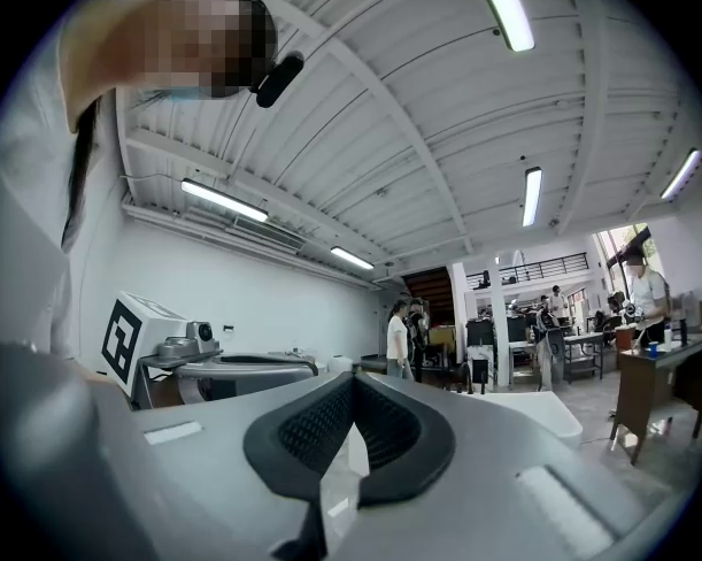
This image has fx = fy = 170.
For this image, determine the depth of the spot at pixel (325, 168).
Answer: about 175.5 cm
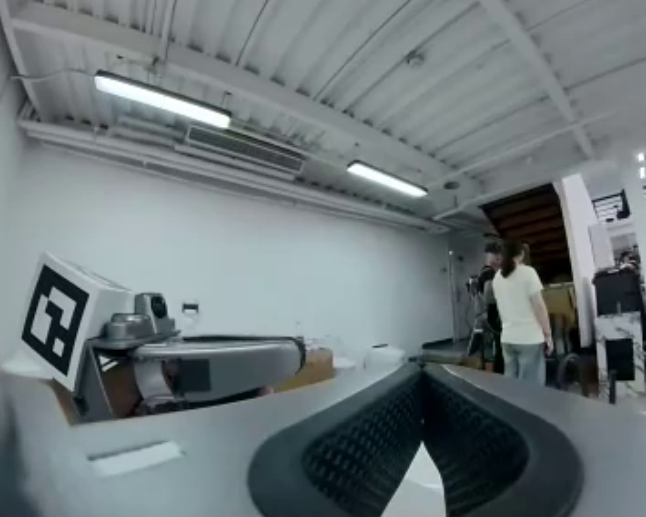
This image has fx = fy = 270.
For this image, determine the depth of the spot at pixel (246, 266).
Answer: about 339.9 cm
